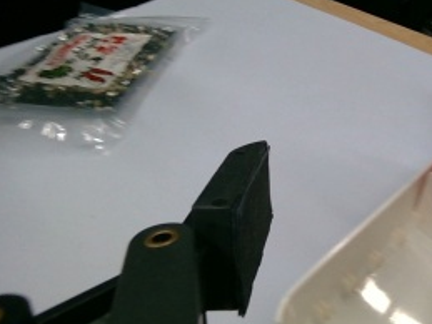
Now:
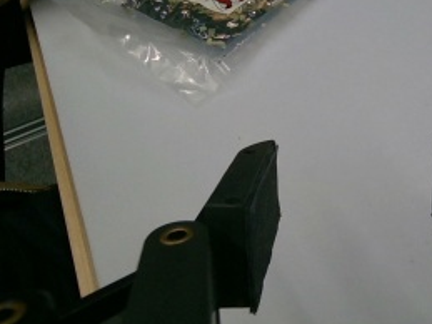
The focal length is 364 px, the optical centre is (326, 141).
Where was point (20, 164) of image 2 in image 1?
out of view
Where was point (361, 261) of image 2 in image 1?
hidden
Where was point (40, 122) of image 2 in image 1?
out of view
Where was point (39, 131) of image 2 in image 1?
out of view
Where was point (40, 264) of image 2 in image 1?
out of view
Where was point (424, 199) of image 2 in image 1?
hidden
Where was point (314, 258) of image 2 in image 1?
hidden
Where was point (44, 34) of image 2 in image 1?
out of view
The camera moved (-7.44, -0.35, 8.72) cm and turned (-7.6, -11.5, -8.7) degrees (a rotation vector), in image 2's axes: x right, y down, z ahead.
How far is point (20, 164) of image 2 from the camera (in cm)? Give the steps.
Same point in image 1: out of view, so can't triangulate
Depth: about 104.3 cm
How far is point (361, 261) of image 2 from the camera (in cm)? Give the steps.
Same point in image 1: hidden, so can't triangulate
Depth: about 18.5 cm
